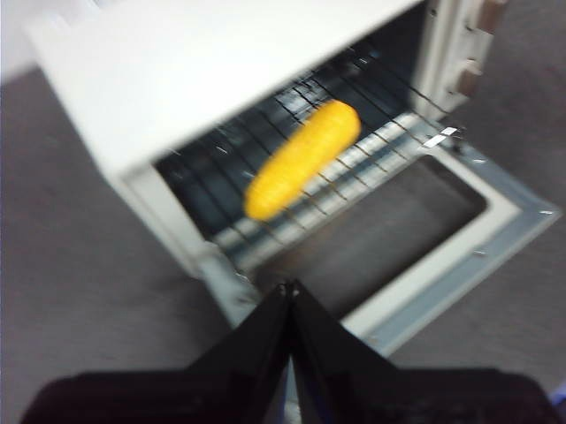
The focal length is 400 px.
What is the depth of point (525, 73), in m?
0.501
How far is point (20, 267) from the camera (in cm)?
47.0
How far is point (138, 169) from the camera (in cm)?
24.6
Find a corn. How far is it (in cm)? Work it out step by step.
Pixel: (301, 158)
Opposite edges: (247, 216), (352, 107)
Apparent span = sqrt((352 - 247)^2 + (216 - 107)^2) = 151 px
True span ≈ 13.3 cm
Depth = focal length * true span / apparent span = 400 * 13.3 / 151 = 35.2 cm
